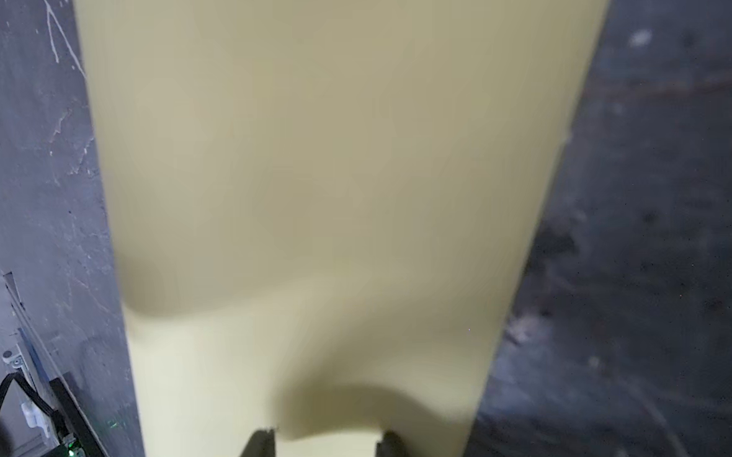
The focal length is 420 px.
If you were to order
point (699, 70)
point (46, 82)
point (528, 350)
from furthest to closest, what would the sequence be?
1. point (46, 82)
2. point (528, 350)
3. point (699, 70)

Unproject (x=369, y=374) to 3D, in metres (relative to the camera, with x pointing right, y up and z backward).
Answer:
(0.000, -0.029, -0.090)

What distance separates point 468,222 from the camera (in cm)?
6.7

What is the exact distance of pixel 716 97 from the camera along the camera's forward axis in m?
0.05

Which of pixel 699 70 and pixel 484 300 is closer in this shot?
pixel 699 70

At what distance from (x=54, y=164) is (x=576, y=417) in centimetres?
26.3

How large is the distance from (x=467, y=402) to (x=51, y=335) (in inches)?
17.83

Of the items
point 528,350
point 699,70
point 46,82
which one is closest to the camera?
point 699,70

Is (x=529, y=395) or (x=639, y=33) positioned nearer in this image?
(x=639, y=33)

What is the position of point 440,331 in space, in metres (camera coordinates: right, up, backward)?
(0.013, -0.017, -0.077)

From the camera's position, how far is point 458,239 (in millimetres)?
68

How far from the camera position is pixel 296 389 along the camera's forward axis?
0.10 metres

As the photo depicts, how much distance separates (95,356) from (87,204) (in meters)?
0.13

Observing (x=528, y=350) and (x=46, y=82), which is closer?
(x=528, y=350)

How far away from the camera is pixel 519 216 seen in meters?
0.06

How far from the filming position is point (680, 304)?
55 mm

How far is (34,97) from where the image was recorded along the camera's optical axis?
211 millimetres

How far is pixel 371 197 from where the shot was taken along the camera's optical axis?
0.07m

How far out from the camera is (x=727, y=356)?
5.3 centimetres

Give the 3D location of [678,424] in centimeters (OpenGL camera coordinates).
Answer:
(4.0, -2.4, -5.9)

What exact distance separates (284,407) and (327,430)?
14 millimetres
